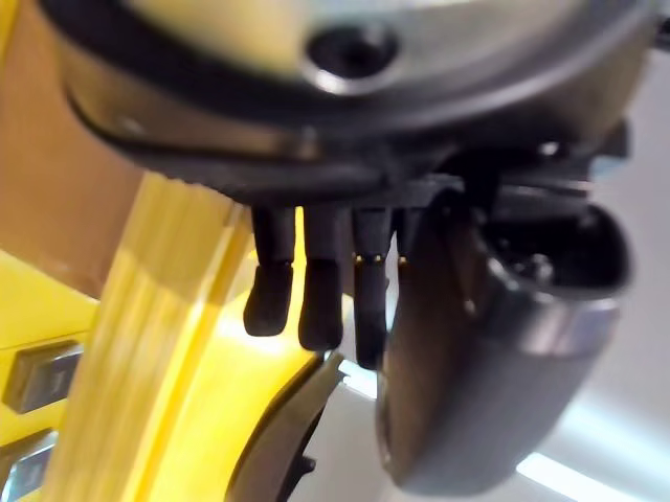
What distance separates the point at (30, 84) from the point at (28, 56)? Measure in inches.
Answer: 0.5in.
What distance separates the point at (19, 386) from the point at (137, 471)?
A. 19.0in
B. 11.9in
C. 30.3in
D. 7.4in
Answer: C
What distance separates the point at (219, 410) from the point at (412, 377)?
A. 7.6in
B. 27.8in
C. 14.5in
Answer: A
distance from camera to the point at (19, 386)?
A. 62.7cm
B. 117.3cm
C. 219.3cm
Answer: A
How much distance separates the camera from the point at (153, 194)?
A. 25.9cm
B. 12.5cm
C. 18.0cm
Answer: B
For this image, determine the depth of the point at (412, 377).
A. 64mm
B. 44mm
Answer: A
